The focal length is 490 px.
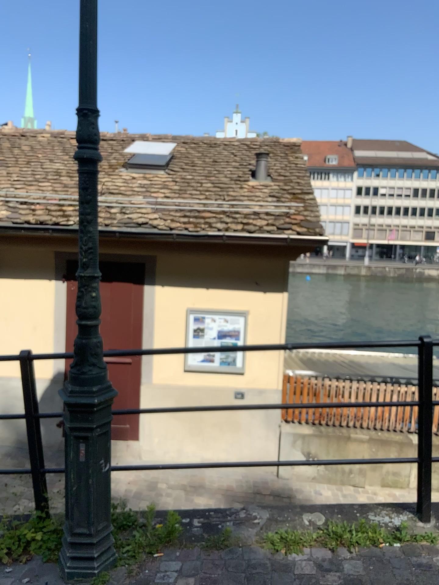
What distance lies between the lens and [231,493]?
2.84 metres

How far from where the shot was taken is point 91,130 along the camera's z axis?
197 cm

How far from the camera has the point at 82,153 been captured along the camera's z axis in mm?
1963

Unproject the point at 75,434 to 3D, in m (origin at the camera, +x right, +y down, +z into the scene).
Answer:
(-0.63, 0.63, 2.16)

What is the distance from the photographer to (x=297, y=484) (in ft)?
9.48

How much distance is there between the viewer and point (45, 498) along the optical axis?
8.68 feet

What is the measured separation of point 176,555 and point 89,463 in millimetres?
649

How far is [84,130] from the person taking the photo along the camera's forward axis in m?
2.03

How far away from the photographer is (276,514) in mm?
2641

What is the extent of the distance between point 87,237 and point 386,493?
6.97ft

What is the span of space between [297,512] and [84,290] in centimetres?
164

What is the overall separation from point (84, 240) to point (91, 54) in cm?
72

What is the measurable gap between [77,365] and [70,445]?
36 centimetres

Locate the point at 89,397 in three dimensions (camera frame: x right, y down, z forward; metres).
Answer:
(-0.57, 0.47, 2.16)

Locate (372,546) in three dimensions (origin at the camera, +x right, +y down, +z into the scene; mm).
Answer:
(734, 1232, 2383)

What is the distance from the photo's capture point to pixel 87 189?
2016 mm

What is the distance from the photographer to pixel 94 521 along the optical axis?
2242 mm
